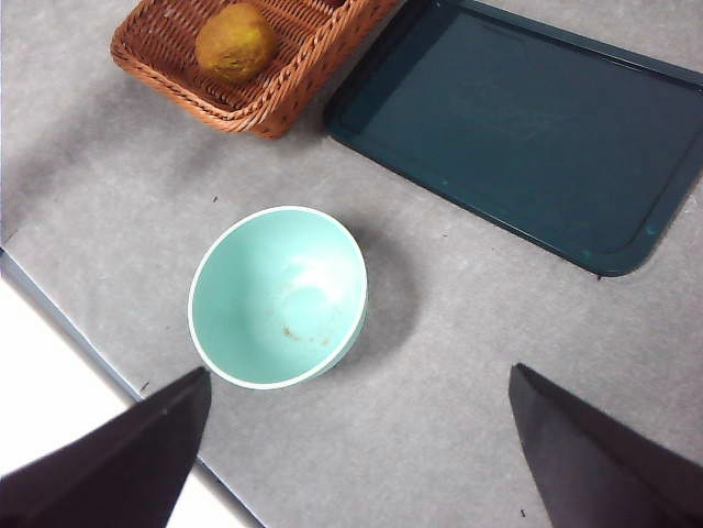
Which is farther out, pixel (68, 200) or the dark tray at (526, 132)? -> Pixel (68, 200) is deeper.
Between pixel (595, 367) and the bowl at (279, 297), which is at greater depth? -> Looks like the bowl at (279, 297).
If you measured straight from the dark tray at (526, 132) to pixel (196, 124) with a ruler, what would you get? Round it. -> Best guess: 29 cm.
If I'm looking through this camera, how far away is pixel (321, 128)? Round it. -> 42 cm from the camera.
